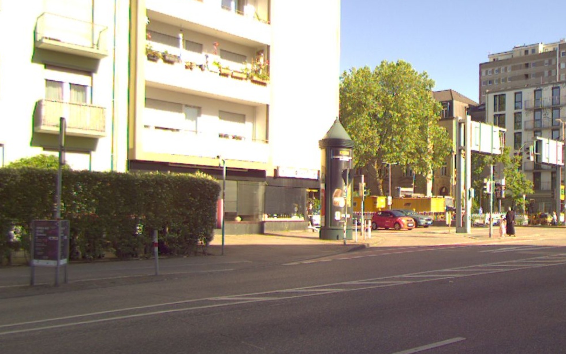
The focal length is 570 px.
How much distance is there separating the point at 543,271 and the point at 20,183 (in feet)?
41.3

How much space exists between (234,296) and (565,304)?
16.0 feet

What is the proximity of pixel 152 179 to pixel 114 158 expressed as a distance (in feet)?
24.6

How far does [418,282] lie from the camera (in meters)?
9.69

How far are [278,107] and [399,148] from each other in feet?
132

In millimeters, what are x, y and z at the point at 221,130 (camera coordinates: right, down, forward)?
(-2684, -1999, 26745)

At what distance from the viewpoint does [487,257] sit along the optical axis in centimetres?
1438

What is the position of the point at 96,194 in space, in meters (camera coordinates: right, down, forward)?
(-4.94, 0.49, 16.41)

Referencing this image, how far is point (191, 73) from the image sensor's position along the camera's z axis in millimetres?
25765

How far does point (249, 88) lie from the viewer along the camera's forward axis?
2776 cm

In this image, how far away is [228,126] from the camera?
1125 inches

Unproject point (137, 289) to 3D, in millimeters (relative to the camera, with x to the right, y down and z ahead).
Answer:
(-2460, 1873, 10339)

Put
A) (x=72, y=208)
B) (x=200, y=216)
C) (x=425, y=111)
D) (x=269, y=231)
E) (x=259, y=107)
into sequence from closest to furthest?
(x=72, y=208)
(x=200, y=216)
(x=269, y=231)
(x=259, y=107)
(x=425, y=111)

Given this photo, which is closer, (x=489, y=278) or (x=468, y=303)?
(x=468, y=303)

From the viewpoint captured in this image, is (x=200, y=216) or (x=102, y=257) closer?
(x=102, y=257)

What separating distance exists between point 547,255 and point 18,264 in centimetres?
1343

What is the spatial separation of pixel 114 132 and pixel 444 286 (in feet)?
58.6

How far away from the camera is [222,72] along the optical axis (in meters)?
26.9

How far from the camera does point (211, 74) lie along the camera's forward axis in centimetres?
2643

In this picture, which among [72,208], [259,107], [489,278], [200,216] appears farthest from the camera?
[259,107]

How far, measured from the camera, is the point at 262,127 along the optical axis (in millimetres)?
28661

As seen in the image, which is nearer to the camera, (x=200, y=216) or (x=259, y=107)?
(x=200, y=216)

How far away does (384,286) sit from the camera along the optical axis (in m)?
9.44
